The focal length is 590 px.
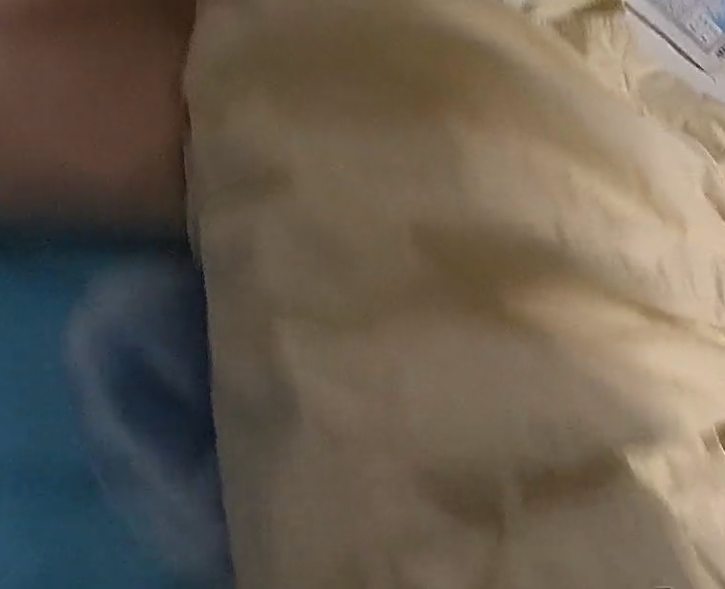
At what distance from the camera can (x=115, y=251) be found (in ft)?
0.569

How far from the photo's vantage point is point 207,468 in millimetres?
137

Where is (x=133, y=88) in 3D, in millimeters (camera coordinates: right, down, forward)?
(-76, -72, 179)

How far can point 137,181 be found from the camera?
17.5 centimetres

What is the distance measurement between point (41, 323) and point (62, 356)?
0.013 meters

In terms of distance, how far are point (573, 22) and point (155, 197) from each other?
0.342m

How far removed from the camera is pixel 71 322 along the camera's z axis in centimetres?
14.9

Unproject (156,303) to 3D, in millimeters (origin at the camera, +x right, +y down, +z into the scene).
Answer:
(-60, 1, 166)

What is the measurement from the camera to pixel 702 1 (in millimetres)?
406

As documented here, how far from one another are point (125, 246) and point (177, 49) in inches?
3.01

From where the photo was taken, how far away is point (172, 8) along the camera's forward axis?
0.647 ft

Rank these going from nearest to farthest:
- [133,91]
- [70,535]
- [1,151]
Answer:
[70,535] → [1,151] → [133,91]

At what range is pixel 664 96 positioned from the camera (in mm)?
387

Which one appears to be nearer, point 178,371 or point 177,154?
point 178,371

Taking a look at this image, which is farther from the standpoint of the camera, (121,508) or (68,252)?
(68,252)

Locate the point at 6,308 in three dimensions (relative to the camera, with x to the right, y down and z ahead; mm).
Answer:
(-99, -2, 143)

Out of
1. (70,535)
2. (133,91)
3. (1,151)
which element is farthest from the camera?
(133,91)

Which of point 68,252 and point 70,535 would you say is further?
point 68,252

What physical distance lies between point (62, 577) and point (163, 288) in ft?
0.298

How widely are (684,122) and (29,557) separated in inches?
17.86

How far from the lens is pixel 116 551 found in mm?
113

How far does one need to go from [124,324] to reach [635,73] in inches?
15.69

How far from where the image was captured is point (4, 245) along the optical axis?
6.18 inches
